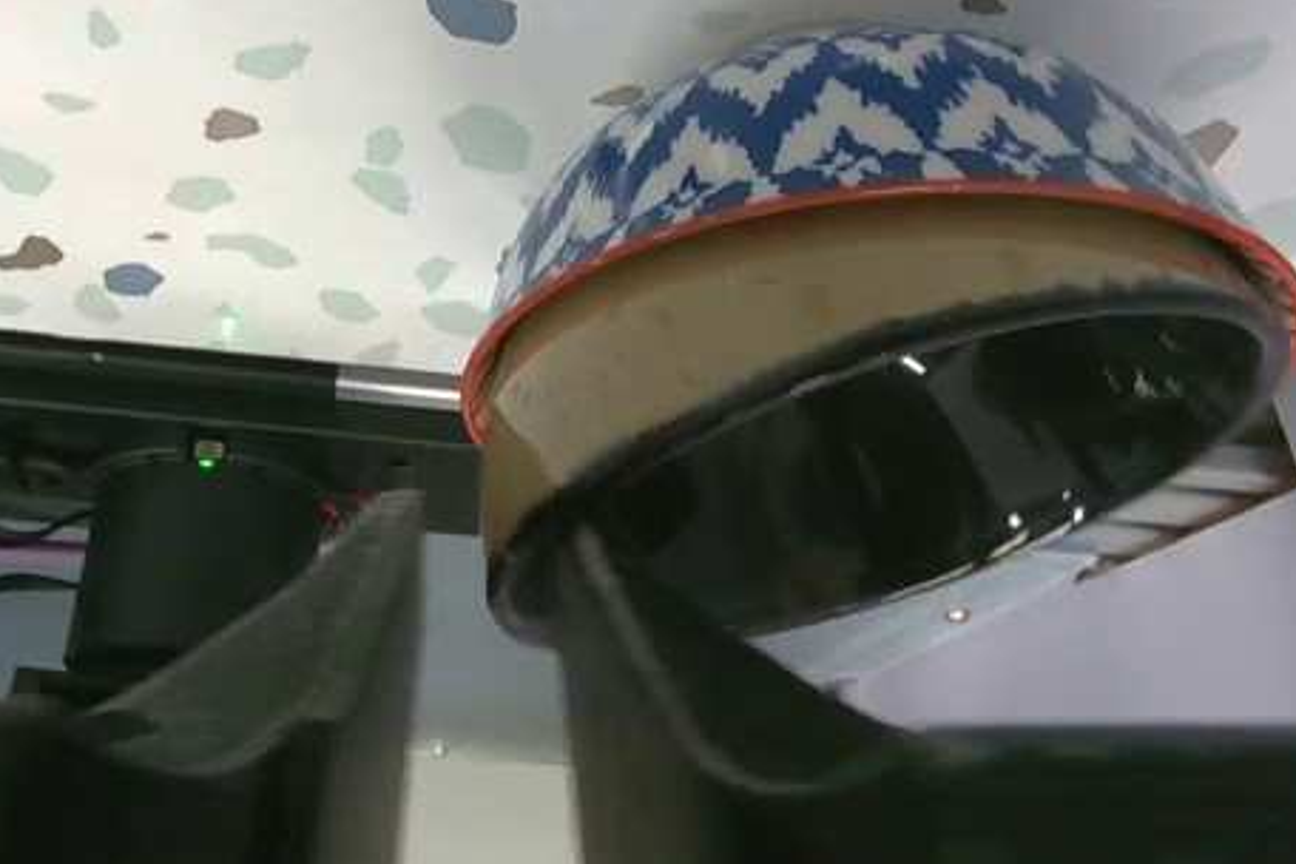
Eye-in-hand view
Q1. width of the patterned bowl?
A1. The width across the patterned bowl works out to 0.10 meters.

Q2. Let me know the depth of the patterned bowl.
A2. The estimated depth of the patterned bowl from the camera is 0.12 meters.

